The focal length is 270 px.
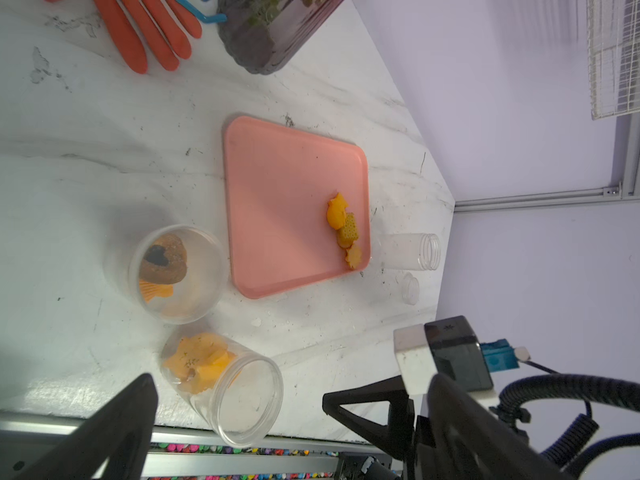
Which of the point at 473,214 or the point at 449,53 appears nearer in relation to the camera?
the point at 449,53

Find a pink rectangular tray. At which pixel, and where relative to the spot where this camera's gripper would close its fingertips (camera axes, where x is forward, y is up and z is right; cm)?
(276, 199), offset (28.8, 10.4, -5.6)

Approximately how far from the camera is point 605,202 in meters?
0.79

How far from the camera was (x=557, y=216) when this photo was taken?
2.758 ft

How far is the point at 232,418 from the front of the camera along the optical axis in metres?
0.21

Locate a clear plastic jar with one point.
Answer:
(180, 273)

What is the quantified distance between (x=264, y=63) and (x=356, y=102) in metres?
0.25

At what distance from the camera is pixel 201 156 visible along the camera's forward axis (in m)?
0.30

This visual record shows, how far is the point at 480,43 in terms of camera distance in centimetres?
56.1

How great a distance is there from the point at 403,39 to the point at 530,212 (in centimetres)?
63.8

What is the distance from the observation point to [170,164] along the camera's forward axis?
0.28m

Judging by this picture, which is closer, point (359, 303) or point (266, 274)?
point (266, 274)

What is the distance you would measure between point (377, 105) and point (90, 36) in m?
0.50

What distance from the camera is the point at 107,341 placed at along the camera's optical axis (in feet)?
0.78

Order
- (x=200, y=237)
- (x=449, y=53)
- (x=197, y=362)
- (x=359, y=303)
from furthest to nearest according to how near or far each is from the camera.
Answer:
(x=449, y=53), (x=359, y=303), (x=197, y=362), (x=200, y=237)

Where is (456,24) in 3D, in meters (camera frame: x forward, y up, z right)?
(0.543, 0.391, 0.261)

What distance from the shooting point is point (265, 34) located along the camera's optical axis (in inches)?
11.50

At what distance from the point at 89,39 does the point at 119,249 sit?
0.18m

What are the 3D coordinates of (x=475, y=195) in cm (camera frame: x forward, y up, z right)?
(95.5, 14.0, 51.6)
